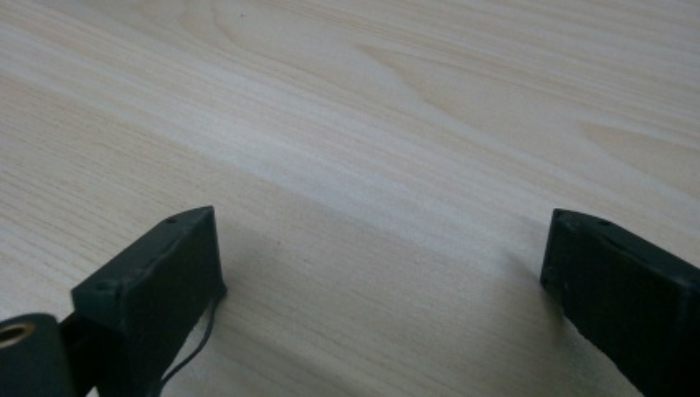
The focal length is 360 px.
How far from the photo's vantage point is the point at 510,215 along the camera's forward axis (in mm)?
110

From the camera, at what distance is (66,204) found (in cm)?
11.1

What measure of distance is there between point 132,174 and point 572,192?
0.142 meters

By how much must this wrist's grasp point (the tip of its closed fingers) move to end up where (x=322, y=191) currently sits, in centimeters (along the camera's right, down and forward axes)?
(-1.7, -0.9, 0.1)

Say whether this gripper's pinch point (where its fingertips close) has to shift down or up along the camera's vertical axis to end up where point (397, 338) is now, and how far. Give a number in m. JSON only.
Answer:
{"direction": "down", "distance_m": 0.030}

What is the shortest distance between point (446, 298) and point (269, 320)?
0.158 ft

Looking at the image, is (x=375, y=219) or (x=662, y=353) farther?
(x=375, y=219)

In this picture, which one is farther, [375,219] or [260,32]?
[260,32]

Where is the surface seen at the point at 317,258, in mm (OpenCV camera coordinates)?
(-9, 17, 103)

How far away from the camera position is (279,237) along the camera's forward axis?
0.349 ft

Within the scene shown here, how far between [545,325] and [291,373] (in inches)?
2.67

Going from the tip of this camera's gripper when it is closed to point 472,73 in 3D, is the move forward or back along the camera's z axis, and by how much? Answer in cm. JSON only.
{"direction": "forward", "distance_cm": 2.5}

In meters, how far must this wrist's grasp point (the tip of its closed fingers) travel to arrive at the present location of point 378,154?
0.022

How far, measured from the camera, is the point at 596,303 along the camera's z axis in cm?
7.1

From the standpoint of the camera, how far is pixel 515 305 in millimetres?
97

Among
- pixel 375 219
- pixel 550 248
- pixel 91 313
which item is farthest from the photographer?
pixel 375 219

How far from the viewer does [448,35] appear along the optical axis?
0.148m

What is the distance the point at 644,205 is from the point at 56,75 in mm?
213

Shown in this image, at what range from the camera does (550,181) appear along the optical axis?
0.379 feet

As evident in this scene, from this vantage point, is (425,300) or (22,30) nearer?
(425,300)

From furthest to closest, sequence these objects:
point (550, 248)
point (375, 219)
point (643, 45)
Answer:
1. point (643, 45)
2. point (375, 219)
3. point (550, 248)

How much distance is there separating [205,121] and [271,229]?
0.162 feet

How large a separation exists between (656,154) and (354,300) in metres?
0.113

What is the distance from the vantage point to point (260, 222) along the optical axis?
0.109m

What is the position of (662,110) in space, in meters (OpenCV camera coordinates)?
(0.114, -0.032, 0.129)

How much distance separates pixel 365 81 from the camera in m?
0.136

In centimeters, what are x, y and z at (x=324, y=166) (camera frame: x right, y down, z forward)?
(-0.8, -1.0, 11.8)
